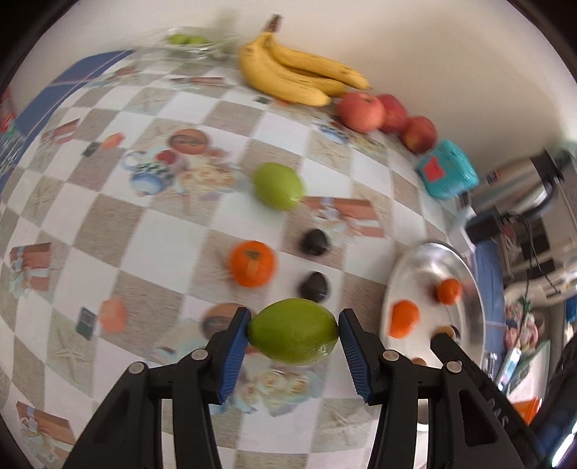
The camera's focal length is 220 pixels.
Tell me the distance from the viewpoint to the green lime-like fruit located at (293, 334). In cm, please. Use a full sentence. Relative to the camera, the green lime-like fruit located at (293, 334) sits at a depth of 9.8 cm.
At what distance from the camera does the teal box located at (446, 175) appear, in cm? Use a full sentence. The camera sees the teal box located at (446, 175) at a depth of 27.7 cm.
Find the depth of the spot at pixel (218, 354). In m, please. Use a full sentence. The spot at pixel (218, 354) has a depth from the camera of 0.076 m.
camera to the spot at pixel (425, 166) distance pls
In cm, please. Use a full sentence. From the viewpoint of this photo, the spot at pixel (425, 166) is 31.3 cm away.
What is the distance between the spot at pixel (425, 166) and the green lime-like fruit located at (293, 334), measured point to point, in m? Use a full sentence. The direct distance between the spot at pixel (425, 166) and the green lime-like fruit located at (293, 334) works out to 0.368 m.
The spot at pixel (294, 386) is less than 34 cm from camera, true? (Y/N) Y.
